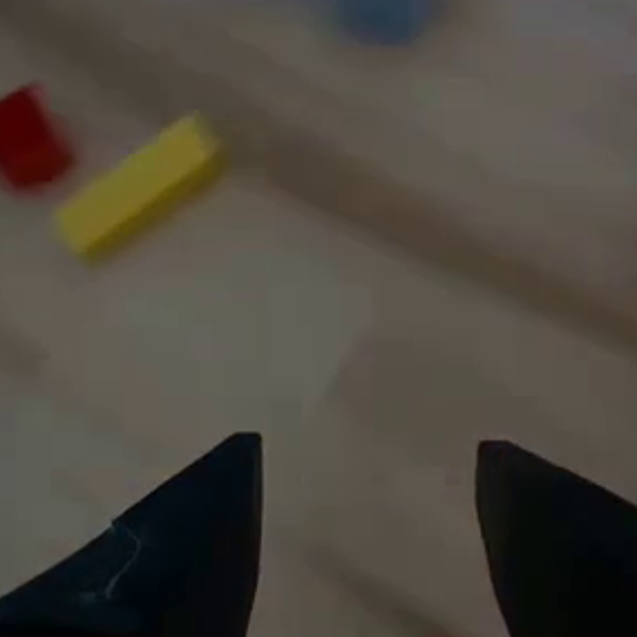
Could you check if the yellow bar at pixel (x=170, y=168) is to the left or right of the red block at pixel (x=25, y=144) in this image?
right
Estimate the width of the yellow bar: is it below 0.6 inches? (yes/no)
no
